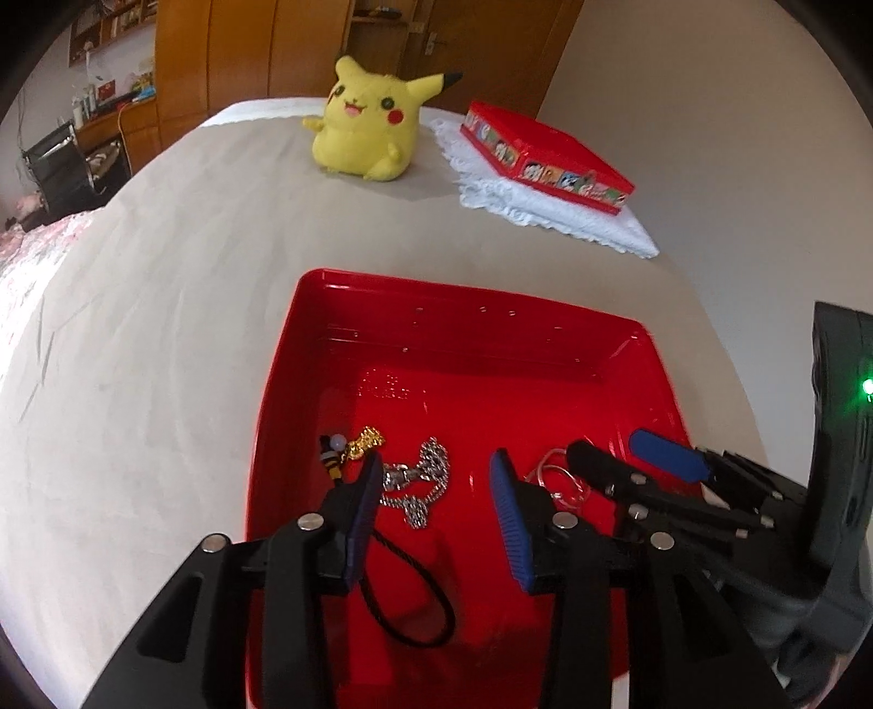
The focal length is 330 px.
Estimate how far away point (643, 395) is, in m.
0.223
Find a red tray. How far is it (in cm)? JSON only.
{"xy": [477, 370], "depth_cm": 24.8}
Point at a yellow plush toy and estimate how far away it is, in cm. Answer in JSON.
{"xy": [368, 128], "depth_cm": 28.9}
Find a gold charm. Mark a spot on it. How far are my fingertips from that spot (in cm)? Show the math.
Where the fingertips would meet: pixel (436, 457), depth: about 13.1 cm
Gold charm: pixel (371, 439), depth: about 19.9 cm
Ahead = object depth - fingertip depth = 19.9 - 13.1 = 6.8 cm
Right of the fingertips: about -4.0 cm
Down from the fingertips: about 0.7 cm
Total distance = sqrt(ahead^2 + right^2 + down^2) = sqrt(6.8^2 + (-4.0)^2 + 0.7^2) = 7.9 cm
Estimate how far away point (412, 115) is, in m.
0.299
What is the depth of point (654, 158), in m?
0.962
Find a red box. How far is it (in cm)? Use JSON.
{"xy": [528, 151], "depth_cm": 35.9}
